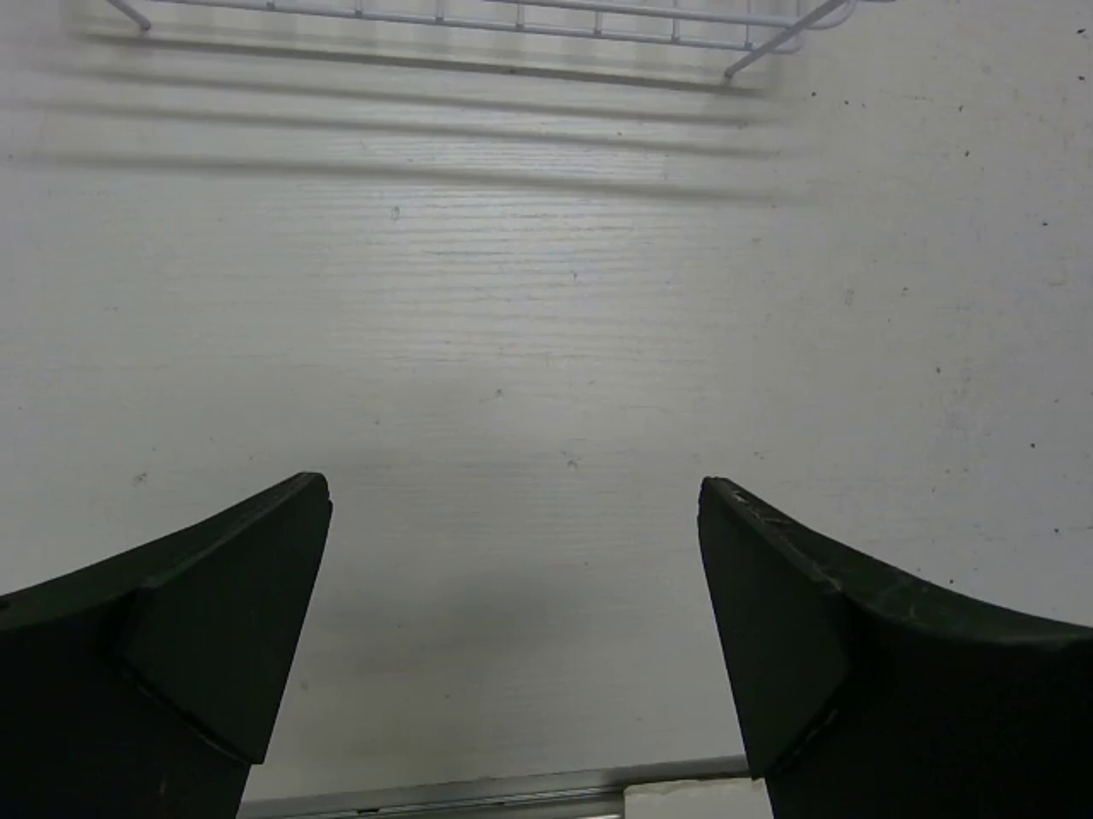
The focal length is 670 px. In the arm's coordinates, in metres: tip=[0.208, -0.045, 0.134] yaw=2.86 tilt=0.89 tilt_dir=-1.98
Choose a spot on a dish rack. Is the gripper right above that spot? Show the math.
Dish rack: at (745, 33)
Where the gripper would land: (473, 454)
Error right in the picture: about 0.113 m
Error up in the picture: about 0.177 m
Picture right, in the arm's axes = (cos(yaw), sin(yaw)) = (cos(2.86), sin(2.86)) = (-0.961, 0.278)
Picture up, in the arm's axes = (-sin(yaw), cos(yaw)) = (-0.278, -0.961)
Move = error right * picture right + error up * picture up = 0.113 * (-0.961, 0.278) + 0.177 * (-0.278, -0.961) = (-0.158, -0.139) m
New position = tip + move = (0.208, -0.045) + (-0.158, -0.139) = (0.050, -0.184) m
Length of the move = sqrt((-0.158)^2 + (-0.139)^2) = 0.210 m
Lined up (within 0.02 m)? 0.210 >= 0.02, so no
